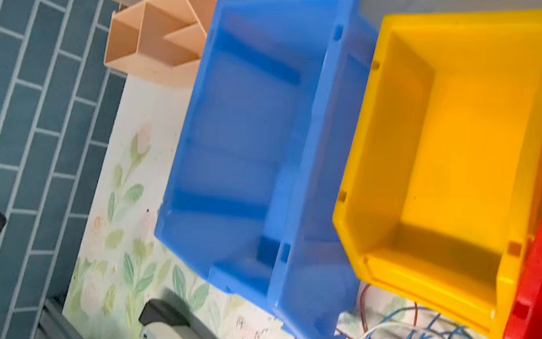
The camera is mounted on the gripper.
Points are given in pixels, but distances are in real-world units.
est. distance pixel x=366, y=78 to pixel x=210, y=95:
146 mm.
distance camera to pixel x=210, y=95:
354 mm.
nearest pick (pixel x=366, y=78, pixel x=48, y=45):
Pixel x=366, y=78.
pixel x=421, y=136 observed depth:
307 mm.
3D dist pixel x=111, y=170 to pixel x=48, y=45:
209 mm.
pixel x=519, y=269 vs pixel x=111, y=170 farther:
Pixel x=111, y=170.
